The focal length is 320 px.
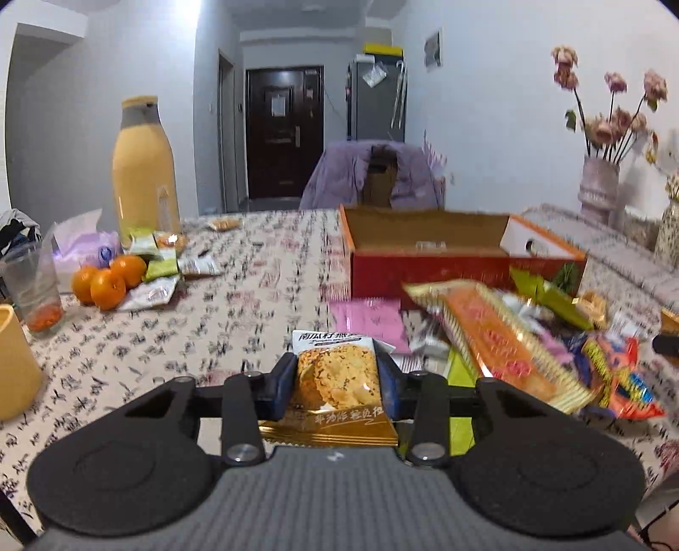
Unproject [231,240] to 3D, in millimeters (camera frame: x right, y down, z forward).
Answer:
(-202, -80, 579)

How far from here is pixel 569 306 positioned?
27.4cm

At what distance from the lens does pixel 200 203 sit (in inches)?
105.34

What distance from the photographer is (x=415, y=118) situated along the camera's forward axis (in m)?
2.583

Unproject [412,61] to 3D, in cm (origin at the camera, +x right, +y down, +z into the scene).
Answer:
(71.3, -209.7, 241.1)

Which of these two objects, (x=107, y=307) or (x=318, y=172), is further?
(x=318, y=172)

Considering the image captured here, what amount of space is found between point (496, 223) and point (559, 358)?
1.173 ft

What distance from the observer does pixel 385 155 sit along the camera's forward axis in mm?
1265

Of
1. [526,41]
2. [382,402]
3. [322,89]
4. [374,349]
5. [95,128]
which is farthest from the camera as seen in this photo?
[322,89]

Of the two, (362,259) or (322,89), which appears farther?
(322,89)

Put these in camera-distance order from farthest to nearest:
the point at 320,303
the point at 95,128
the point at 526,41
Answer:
the point at 95,128, the point at 526,41, the point at 320,303

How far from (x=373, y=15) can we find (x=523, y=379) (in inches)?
162.27

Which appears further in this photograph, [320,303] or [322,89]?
[322,89]

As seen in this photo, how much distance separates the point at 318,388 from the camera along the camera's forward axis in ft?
0.409

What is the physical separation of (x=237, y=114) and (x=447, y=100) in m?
3.070

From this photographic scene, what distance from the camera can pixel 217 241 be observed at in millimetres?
578

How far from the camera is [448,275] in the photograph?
32.7cm

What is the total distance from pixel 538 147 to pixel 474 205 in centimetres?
67.5

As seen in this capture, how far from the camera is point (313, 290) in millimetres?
393

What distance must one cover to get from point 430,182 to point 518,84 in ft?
2.294

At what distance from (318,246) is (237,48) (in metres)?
4.518

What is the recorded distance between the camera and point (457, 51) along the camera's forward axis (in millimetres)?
1585

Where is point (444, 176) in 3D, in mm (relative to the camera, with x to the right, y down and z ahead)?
(778, -778, 2136)
